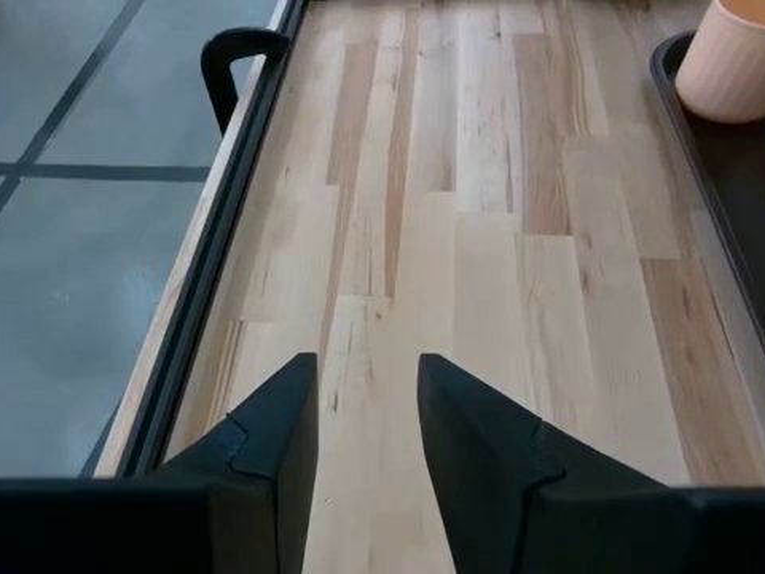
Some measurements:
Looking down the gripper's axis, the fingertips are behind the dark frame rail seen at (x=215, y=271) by 299 mm.
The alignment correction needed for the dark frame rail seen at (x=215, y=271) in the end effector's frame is 102 mm to the left and 71 mm down.
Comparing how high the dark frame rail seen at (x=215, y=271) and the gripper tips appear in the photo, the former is higher.
